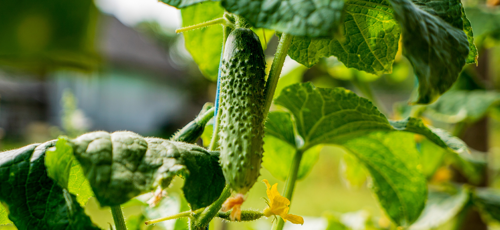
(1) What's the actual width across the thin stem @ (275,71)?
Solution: roughly 0.007 meters
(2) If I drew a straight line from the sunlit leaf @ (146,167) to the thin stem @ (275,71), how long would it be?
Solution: 0.106 meters or so.
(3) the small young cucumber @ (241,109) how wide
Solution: That'd be about 0.025 meters.
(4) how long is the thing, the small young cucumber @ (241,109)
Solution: I'd guess 0.098 meters.
